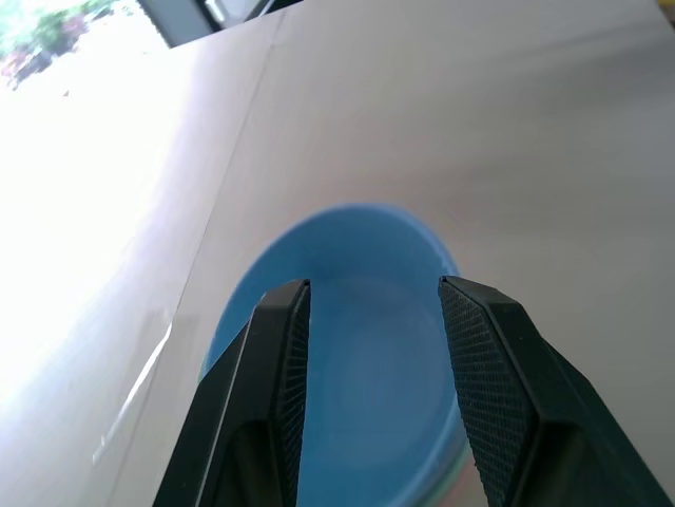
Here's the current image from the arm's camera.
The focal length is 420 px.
camera range to point <481, 296>: 8cm
estimated 3D distance, point <481, 296> to point <128, 284>: 37cm
lens-to-point <114, 258> distance: 41cm
direct distance point <504, 425>–point <114, 258>: 43cm
